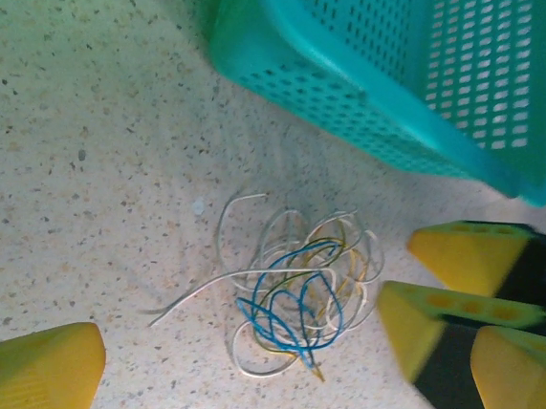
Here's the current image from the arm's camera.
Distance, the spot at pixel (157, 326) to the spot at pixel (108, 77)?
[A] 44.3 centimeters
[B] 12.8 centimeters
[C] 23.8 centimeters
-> B
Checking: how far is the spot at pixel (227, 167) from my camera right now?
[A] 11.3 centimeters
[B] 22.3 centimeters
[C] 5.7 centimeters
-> B
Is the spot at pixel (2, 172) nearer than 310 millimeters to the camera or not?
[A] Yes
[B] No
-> A
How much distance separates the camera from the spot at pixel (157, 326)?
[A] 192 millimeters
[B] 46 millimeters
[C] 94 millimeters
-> A
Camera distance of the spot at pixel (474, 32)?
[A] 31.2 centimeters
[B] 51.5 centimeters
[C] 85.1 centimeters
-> A
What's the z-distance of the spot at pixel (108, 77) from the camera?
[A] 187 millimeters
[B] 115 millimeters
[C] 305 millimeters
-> A
